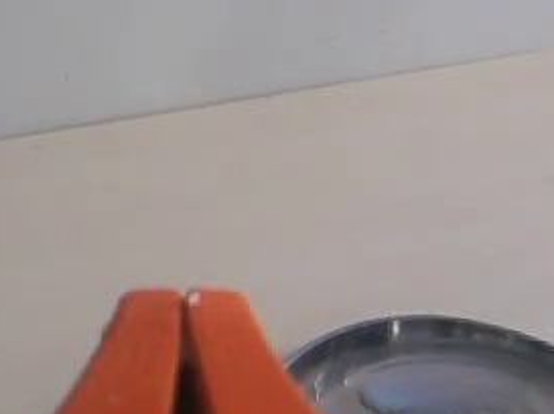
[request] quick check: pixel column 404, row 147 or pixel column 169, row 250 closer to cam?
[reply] pixel column 169, row 250
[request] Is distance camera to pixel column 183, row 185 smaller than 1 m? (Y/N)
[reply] Y
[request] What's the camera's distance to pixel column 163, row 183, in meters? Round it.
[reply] 0.67
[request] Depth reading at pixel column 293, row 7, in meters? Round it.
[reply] 0.70
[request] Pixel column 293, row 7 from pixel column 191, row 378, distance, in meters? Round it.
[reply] 0.63
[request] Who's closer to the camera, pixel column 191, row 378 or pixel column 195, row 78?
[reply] pixel column 191, row 378
